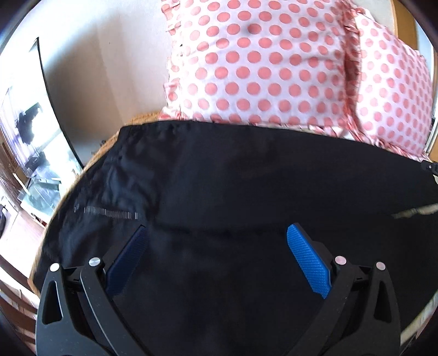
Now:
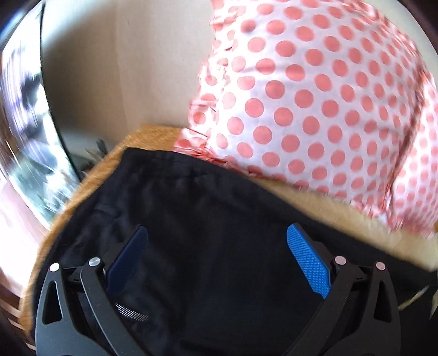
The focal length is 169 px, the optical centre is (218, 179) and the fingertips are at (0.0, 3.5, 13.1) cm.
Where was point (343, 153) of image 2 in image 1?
[280, 87]
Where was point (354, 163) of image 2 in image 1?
[294, 92]
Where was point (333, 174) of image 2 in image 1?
[277, 105]
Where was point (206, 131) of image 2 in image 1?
[178, 104]
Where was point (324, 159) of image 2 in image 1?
[268, 95]
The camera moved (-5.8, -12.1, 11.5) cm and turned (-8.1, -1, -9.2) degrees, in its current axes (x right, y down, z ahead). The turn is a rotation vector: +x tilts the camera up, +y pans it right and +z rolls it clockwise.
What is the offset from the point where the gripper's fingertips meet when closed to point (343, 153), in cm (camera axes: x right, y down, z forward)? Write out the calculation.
Same point in image 1: (280, 87)
Lens distortion: too large to triangulate
Estimated depth: about 22.0 cm
Right of the camera: about 20.6 cm
Down from the camera: about -4.2 cm
Offset = (right, down, depth) - fingertips = (20.6, -4.2, 22.0) - (0.0, 3.5, 13.1) = (20.6, -7.7, 8.9) cm
Is that point where the fingertips would close? no
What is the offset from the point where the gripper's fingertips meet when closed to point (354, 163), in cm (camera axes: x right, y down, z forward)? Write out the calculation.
Same point in image 1: (294, 92)
Lens distortion: too large to triangulate
Estimated depth: about 22.1 cm
Right of the camera: about 23.6 cm
Down from the camera: about -2.8 cm
Offset = (right, down, depth) - fingertips = (23.6, -2.8, 22.1) - (0.0, 3.5, 13.1) = (23.6, -6.3, 9.0) cm
Is that point where the fingertips would close? no
